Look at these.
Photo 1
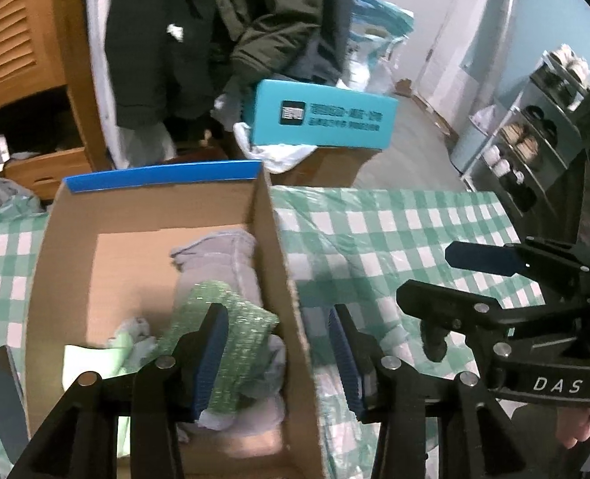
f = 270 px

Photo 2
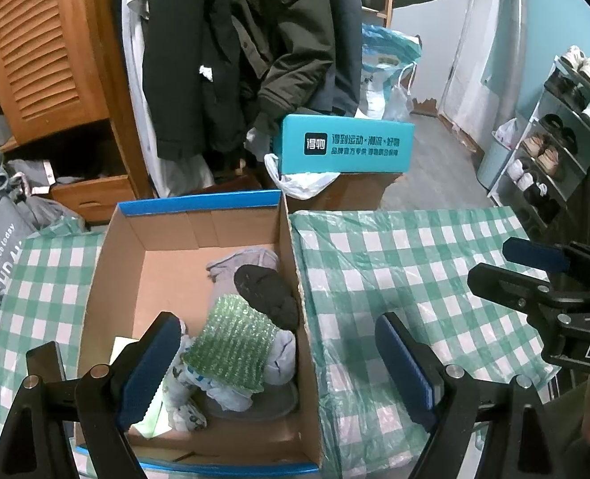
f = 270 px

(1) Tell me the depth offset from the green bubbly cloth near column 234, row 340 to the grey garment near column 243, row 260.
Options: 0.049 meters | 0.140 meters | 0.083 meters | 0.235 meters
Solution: 0.083 meters
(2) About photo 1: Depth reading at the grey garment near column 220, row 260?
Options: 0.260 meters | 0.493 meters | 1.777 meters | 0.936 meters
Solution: 0.260 meters
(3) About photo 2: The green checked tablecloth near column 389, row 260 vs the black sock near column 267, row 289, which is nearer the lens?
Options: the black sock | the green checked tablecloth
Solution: the black sock
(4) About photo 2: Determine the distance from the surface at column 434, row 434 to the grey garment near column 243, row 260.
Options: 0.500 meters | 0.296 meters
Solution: 0.296 meters
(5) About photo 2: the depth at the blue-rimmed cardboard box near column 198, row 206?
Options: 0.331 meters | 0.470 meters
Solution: 0.331 meters
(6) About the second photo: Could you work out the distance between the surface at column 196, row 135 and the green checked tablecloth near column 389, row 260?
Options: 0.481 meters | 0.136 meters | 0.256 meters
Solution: 0.481 meters
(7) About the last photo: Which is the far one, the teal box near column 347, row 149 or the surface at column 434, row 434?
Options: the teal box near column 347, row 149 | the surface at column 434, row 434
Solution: the teal box near column 347, row 149
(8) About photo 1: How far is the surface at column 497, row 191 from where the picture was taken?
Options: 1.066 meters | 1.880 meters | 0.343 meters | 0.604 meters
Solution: 1.066 meters
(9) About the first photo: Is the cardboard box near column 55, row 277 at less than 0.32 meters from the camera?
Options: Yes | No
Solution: Yes
